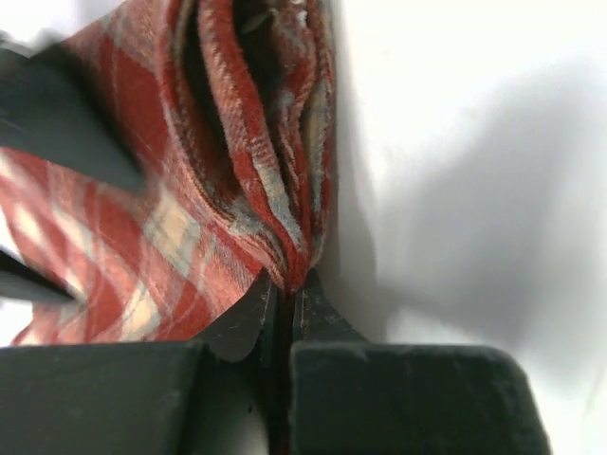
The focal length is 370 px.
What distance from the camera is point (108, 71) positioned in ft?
0.590

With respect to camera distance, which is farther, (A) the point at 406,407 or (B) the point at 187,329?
(B) the point at 187,329

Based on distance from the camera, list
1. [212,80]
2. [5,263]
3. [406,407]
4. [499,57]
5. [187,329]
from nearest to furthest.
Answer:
[406,407]
[499,57]
[212,80]
[5,263]
[187,329]

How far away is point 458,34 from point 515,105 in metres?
0.026

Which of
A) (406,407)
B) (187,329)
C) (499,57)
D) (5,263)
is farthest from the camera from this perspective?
(187,329)

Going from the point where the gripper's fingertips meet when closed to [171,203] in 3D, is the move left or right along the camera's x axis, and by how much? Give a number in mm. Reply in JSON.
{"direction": "left", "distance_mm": 62}

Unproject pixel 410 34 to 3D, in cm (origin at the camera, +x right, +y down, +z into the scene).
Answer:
(3.2, -6.1, 11.4)

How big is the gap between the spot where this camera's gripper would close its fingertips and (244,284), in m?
0.027

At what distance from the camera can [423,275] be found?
0.135m

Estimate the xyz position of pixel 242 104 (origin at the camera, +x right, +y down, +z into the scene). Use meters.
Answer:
(-0.022, -0.044, 0.126)

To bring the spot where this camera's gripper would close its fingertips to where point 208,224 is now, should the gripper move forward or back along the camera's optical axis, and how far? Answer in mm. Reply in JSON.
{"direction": "forward", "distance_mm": 24}

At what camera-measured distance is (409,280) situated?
13.9 centimetres

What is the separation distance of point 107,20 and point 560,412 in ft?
0.798

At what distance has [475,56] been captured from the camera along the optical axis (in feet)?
0.346

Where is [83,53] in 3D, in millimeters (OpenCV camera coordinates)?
(-111, -90, 184)

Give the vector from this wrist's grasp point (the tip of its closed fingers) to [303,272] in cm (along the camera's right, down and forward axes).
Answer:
(0.5, -0.2, -1.8)

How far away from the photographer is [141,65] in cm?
17.3

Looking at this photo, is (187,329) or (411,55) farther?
(187,329)

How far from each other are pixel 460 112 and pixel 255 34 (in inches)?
3.05

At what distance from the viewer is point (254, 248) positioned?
5.31 inches

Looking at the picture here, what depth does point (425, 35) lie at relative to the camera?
11.2 centimetres

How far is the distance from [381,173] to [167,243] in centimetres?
12.2

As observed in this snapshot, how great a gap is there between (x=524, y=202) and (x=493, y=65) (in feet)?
0.132

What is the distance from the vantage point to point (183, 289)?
0.643 feet

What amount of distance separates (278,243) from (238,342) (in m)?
0.060

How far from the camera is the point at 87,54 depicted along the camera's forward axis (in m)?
0.183

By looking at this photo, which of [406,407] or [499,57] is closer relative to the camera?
[406,407]
